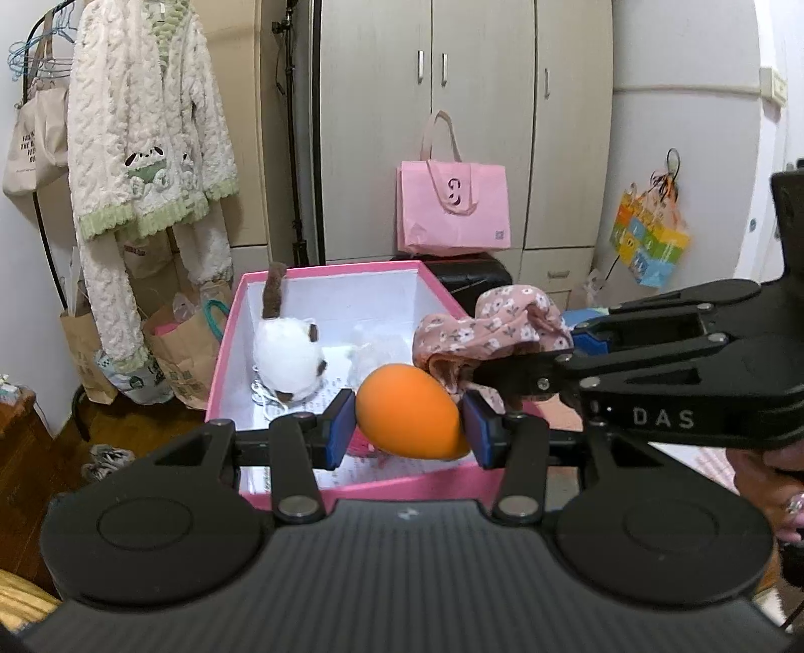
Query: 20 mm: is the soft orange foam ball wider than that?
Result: yes
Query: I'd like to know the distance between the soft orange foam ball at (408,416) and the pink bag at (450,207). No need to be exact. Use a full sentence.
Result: The segment joining the soft orange foam ball at (408,416) and the pink bag at (450,207) has a length of 948 mm.
